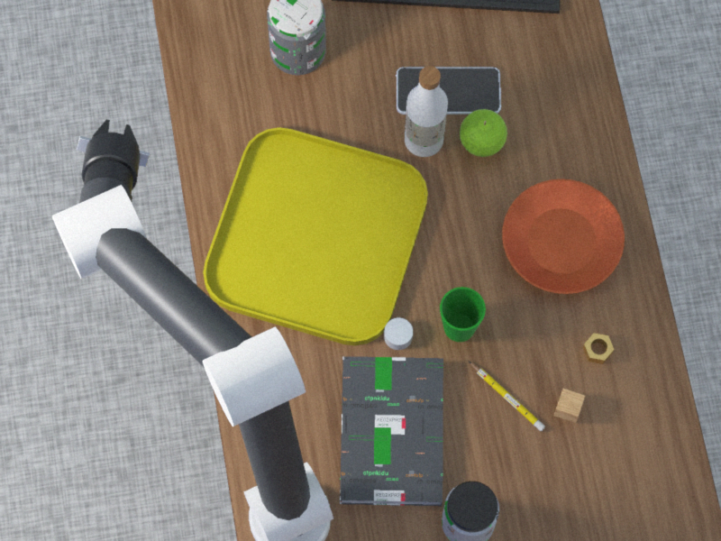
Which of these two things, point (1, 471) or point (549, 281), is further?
point (1, 471)

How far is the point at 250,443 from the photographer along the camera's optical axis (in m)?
2.548

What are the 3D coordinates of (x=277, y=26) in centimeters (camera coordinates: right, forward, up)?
(-12.4, 300.0, 36.2)

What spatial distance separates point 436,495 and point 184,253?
124.9cm

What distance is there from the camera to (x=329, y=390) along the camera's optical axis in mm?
2965

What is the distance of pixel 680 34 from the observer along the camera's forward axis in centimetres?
416.1

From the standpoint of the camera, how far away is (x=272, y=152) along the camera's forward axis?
3.086 m

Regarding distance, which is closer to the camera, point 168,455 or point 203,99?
point 203,99

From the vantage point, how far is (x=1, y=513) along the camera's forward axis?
12.535 ft

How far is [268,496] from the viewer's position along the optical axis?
2704mm

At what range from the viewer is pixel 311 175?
121.03 inches

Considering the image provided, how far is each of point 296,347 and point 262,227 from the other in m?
0.195

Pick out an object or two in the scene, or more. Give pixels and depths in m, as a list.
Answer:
- cup (461, 313): 3.001 m
- book (392, 431): 2.919 m

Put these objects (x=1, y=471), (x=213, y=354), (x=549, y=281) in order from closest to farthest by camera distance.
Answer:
(x=213, y=354) < (x=549, y=281) < (x=1, y=471)

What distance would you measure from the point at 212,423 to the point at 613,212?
114.1 cm

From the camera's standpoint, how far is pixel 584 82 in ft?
10.275

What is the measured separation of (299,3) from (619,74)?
1280 millimetres

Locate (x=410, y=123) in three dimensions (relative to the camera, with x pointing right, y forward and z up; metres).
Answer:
(0.074, 2.999, 0.217)
